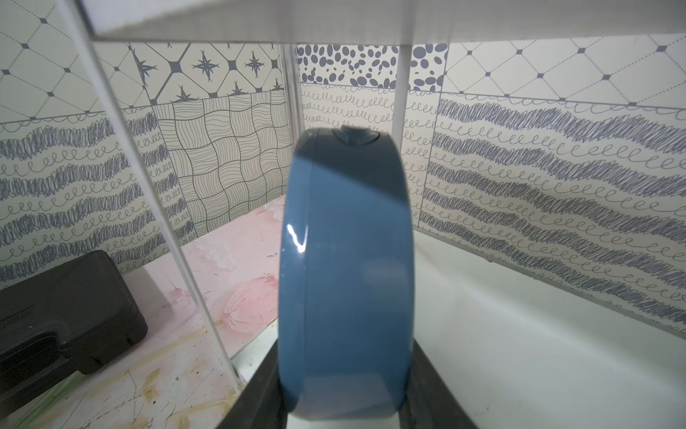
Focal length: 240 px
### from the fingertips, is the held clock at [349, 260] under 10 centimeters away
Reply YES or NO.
YES

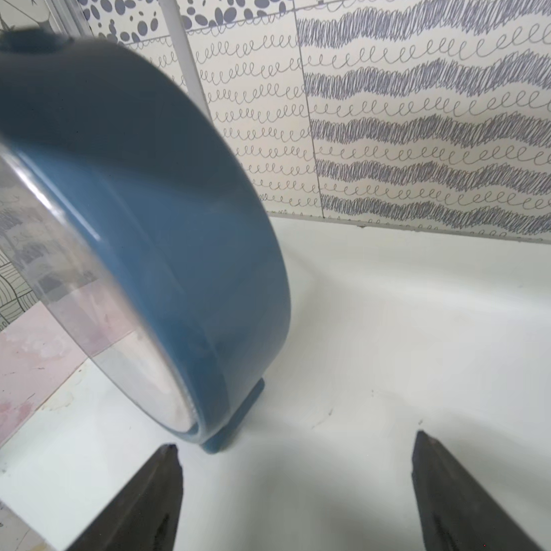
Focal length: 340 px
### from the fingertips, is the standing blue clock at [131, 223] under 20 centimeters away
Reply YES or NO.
YES

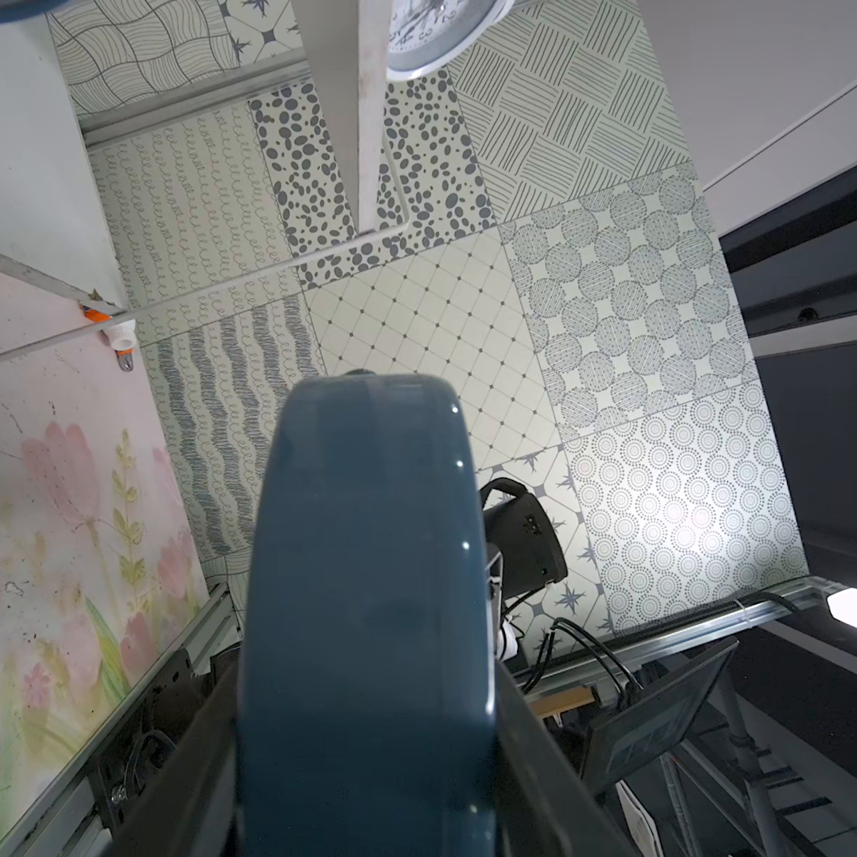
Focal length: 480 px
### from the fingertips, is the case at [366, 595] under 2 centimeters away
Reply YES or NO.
NO

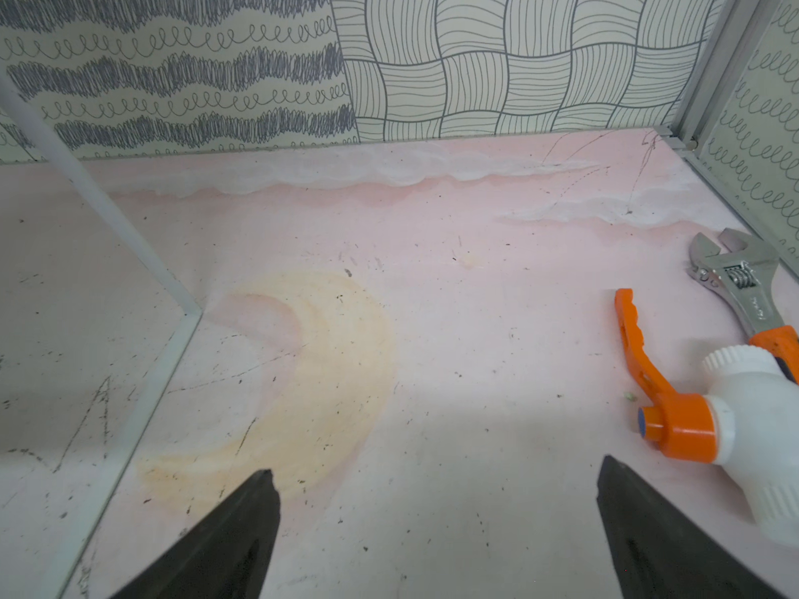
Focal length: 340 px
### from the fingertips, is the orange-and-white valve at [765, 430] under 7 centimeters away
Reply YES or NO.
NO

